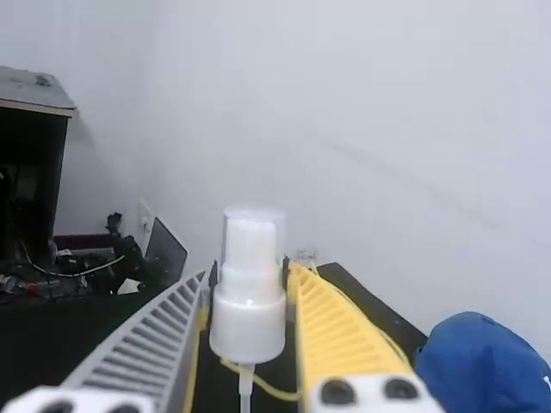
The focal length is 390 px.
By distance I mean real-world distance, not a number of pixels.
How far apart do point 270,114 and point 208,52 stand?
35.3 centimetres

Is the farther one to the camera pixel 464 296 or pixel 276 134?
pixel 276 134

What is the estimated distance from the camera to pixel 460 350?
54.4 cm

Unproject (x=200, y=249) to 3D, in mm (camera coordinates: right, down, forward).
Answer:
(-211, 158, 1259)

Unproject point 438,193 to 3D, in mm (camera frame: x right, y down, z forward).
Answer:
(310, -14, 702)

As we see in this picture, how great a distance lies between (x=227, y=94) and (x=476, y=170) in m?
0.722

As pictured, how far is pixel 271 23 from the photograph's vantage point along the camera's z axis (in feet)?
3.305

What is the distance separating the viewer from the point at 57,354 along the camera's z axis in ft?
1.532

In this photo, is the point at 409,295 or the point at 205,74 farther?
the point at 205,74

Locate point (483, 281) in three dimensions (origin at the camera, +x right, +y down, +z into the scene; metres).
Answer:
(0.362, 0.134, 0.654)

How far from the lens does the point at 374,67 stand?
787mm

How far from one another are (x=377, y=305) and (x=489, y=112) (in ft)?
1.304

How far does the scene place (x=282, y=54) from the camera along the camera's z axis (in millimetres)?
978

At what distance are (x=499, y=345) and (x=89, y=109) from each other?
1.718 m

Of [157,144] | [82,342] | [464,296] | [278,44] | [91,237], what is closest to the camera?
[82,342]

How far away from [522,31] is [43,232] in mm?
1921

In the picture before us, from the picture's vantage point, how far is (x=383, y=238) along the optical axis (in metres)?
0.785

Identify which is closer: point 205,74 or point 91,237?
point 205,74

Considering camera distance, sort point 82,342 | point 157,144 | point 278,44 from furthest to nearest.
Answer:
point 157,144 → point 278,44 → point 82,342

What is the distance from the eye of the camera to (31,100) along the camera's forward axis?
1.593 m

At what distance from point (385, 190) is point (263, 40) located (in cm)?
53.0

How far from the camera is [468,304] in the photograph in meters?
0.671

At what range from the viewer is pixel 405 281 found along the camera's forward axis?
29.68 inches
